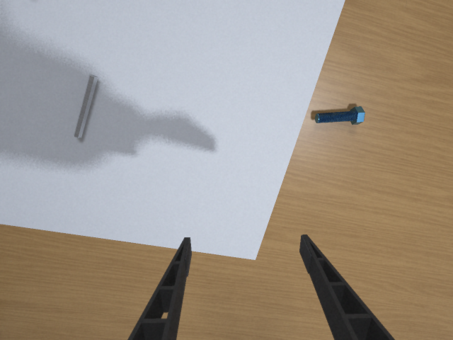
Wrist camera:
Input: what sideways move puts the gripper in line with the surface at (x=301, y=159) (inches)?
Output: right: 2.8 inches
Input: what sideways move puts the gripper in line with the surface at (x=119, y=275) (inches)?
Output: left: 5.8 inches
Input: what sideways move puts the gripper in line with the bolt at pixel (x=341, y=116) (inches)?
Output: right: 4.0 inches
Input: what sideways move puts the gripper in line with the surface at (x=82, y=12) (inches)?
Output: left: 5.1 inches
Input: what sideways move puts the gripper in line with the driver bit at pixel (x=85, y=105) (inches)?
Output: left: 5.5 inches
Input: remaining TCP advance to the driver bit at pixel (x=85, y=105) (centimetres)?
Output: 11.7 centimetres
